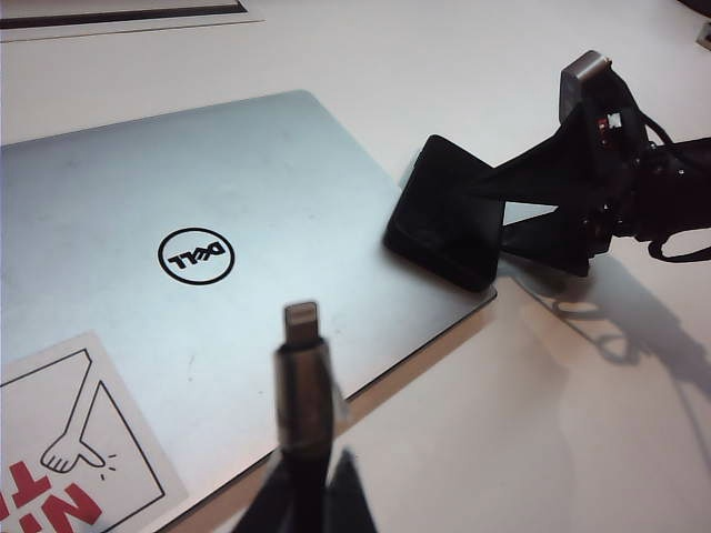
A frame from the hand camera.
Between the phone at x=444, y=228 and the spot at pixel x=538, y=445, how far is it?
0.149 meters.

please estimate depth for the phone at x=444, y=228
0.348 meters.

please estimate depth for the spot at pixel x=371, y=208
0.353 meters.

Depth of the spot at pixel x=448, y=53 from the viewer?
0.580 meters.

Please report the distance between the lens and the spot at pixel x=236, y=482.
0.229 meters.

